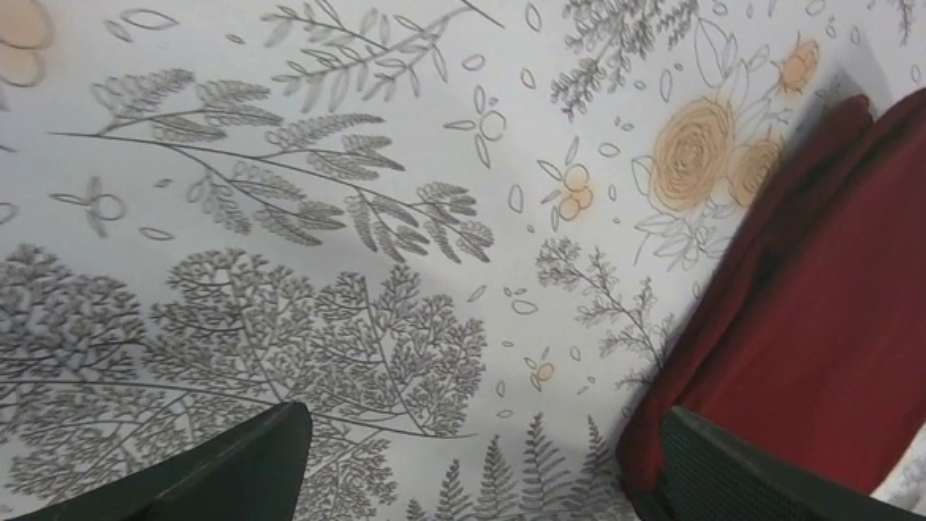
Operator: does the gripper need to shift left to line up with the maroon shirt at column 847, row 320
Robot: nope
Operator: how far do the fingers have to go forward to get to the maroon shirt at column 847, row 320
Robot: ~0.111 m
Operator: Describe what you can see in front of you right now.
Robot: I'm looking down at a pale surface covered in a botanical print, which looks like fabric. A dark red piece of cloth lies on the right side. The two dark fingers of my gripper reach in from the bottom edge.
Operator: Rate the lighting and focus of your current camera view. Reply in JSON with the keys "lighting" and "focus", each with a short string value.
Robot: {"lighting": "soft and somewhat dim, without harsh glare", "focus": "slightly soft, but the main shapes are clear"}
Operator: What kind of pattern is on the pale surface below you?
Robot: It has dark line drawings of ferns, leafy branches and small berries, with some peach-orange flowers.
